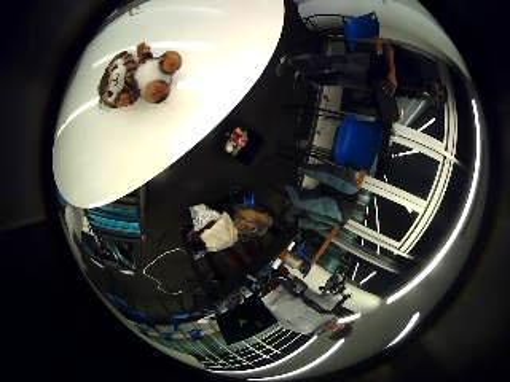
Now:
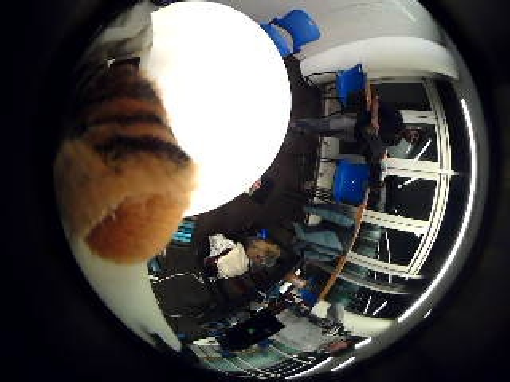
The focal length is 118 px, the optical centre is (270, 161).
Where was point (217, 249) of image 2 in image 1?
[200, 222]
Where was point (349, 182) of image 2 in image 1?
[356, 142]
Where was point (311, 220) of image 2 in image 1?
[306, 182]
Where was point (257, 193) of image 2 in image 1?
[244, 152]
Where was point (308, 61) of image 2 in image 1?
[309, 4]
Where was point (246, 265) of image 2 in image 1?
[235, 235]
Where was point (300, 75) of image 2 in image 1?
[298, 16]
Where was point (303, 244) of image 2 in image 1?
[298, 210]
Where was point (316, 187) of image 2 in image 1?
[312, 145]
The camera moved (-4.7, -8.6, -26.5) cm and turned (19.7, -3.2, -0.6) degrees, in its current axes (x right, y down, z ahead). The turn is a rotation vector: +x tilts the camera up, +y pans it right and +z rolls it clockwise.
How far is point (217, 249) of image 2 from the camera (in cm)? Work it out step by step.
Same point in image 1: (200, 222)
Lens distortion: too large to triangulate
Estimated depth ~ 91.3 cm
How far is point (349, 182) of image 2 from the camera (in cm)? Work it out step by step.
Same point in image 1: (356, 142)
Lens distortion: too large to triangulate
Estimated depth ~ 113.7 cm
